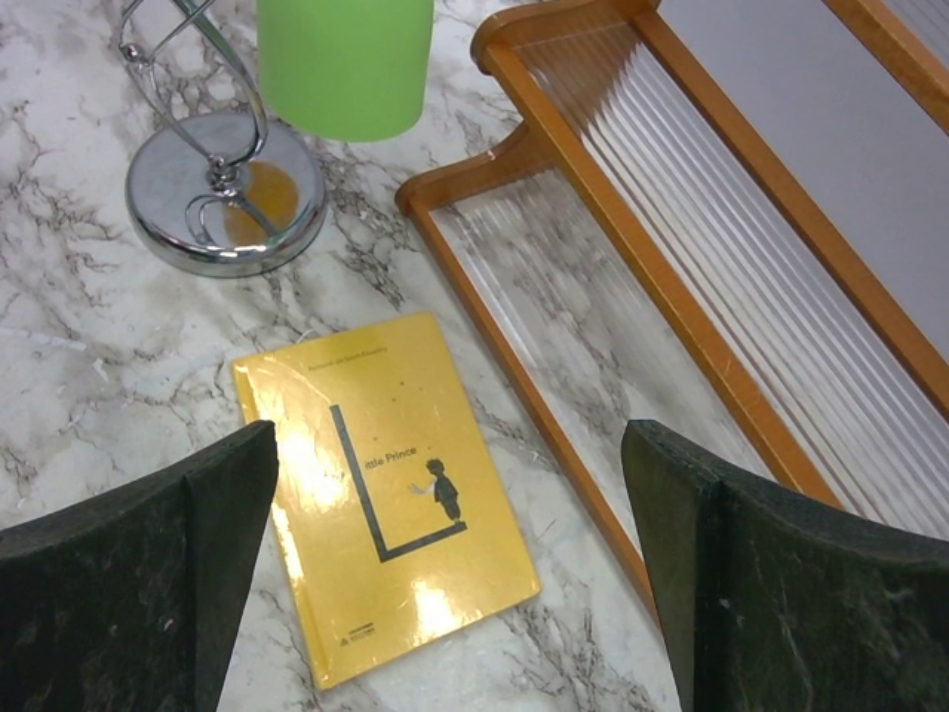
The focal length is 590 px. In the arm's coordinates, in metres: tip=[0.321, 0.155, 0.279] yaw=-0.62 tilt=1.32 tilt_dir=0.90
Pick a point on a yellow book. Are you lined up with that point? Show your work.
Yellow book: pixel (404, 548)
Where the gripper would land if lowered straight down: (378, 550)
Offset right in the image ≈ 0.017 m
Offset up in the image ≈ 0.002 m
Image right, in the arm's axes = (cos(yaw), sin(yaw)) = (cos(-0.62), sin(-0.62)) = (0.814, -0.581)
Image up, in the arm's axes = (-sin(yaw), cos(yaw)) = (0.581, 0.814)
Move = offset right · image right + offset up · image up = 0.017 · (0.814, -0.581) + 0.002 · (0.581, 0.814) = (0.015, -0.008) m
Target = tip + move = (0.321, 0.155) + (0.015, -0.008) = (0.336, 0.147) m
Distance to move = √(0.015² + (-0.008)²) = 0.017 m
Lined up (within 0.02 m)? 0.017 < 0.02, so yes
